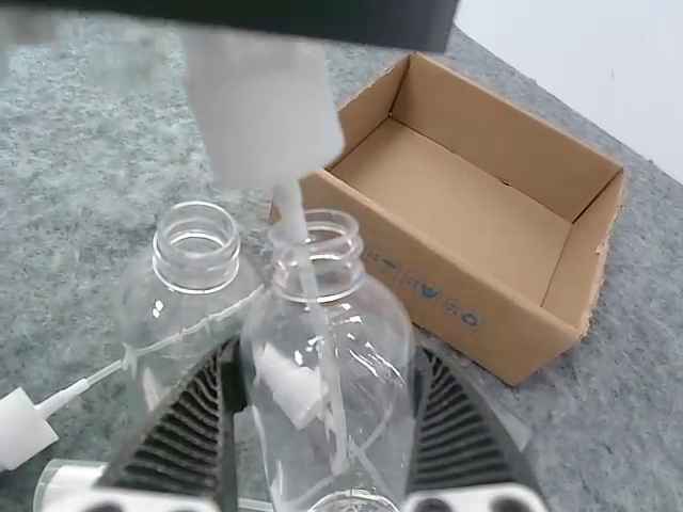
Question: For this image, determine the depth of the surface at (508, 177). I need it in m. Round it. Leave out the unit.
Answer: 0.32

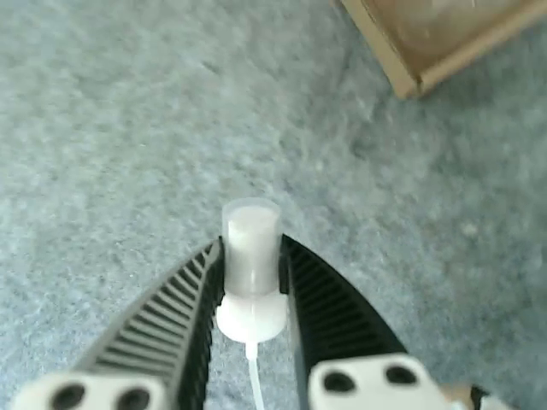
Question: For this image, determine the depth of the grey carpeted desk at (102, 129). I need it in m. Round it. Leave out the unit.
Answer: 0.25

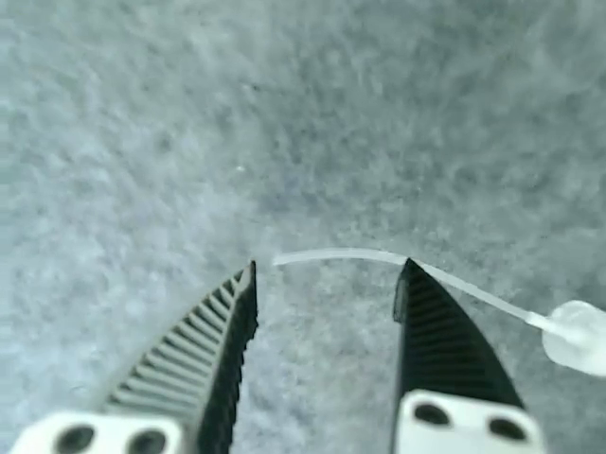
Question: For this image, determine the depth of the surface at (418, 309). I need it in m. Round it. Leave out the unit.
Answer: 0.11

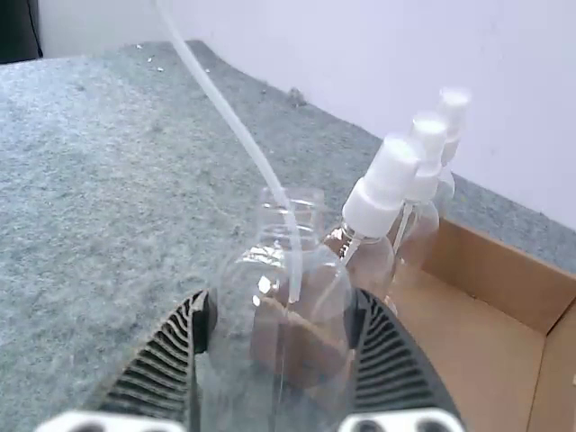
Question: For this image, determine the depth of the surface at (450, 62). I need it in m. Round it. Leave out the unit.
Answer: 0.40

